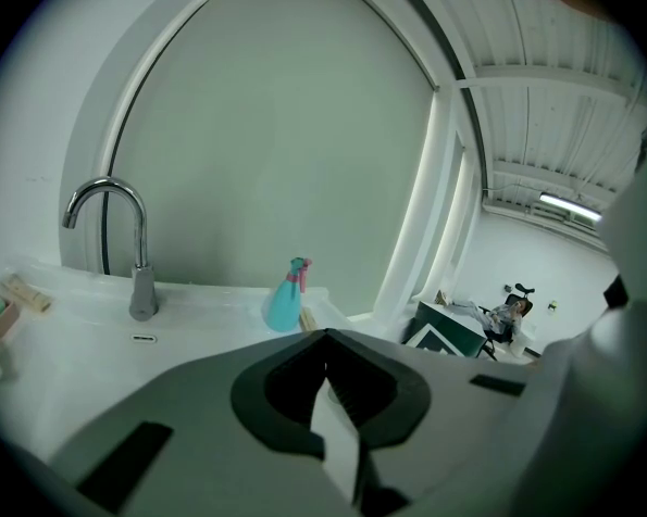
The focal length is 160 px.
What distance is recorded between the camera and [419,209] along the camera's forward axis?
1.046 meters

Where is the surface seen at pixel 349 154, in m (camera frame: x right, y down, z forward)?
(0.118, -0.474, 0.664)

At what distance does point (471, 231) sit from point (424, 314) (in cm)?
207.2

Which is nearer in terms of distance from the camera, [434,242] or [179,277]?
[179,277]

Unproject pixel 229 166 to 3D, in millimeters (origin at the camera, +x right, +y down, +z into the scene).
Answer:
(-299, -290, 438)

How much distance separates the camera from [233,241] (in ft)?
1.753

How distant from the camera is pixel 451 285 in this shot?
7.222 feet

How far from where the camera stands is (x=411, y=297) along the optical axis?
5.478ft

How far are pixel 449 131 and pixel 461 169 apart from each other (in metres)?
0.959

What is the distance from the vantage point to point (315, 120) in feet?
1.704

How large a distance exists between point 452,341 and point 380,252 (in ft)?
3.444

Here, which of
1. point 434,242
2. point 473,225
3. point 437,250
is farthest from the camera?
point 473,225

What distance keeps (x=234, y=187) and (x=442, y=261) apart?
2100mm

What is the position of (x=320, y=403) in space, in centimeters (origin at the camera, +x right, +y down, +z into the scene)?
(-0.6, 24.0, 22.2)

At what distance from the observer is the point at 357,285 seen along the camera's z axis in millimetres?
1048

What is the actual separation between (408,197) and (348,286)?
0.763m

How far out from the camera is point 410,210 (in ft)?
3.585

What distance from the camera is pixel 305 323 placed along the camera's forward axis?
0.415 metres

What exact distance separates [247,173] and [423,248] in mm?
1172

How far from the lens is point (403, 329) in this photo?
1403mm

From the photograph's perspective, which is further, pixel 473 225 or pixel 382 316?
pixel 473 225

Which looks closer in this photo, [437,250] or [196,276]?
[196,276]

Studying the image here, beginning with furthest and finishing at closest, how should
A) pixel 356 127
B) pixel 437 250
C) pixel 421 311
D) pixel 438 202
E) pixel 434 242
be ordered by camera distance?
pixel 437 250
pixel 434 242
pixel 421 311
pixel 438 202
pixel 356 127
